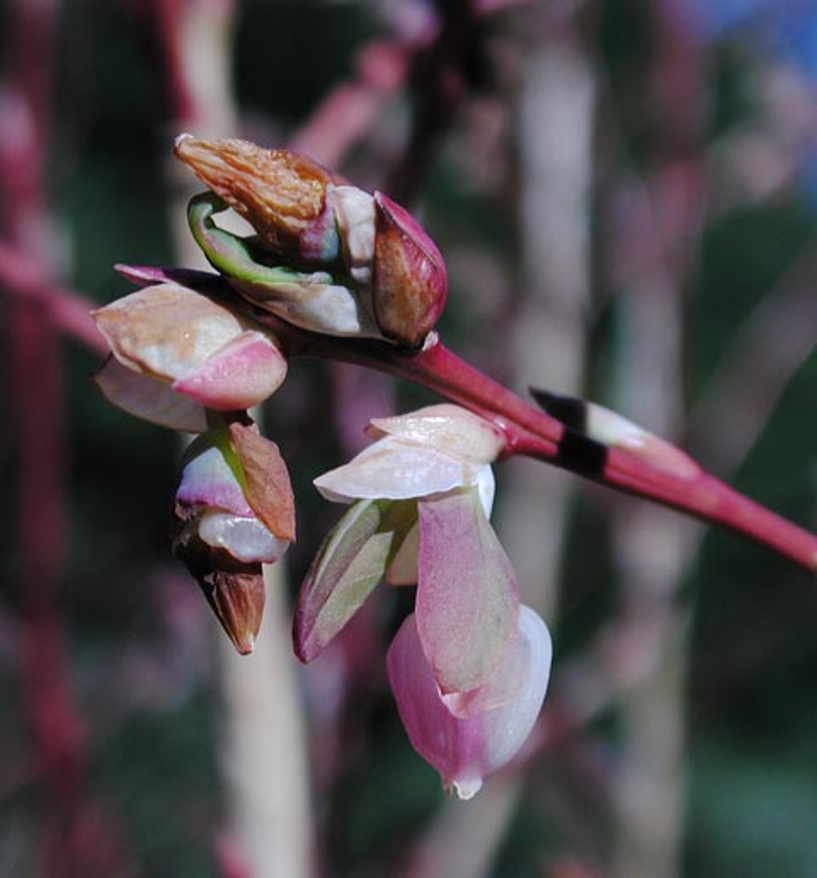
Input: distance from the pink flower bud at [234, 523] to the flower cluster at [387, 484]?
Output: 0.6 cm
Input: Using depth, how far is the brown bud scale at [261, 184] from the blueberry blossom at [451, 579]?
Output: 1.6 cm
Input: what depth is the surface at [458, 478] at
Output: 6.7 cm
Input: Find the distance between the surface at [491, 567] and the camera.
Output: 6.7 cm
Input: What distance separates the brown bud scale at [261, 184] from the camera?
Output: 6.1 cm
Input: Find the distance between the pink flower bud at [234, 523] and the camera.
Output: 6.4 cm
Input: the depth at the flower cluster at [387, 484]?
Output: 6.7 cm
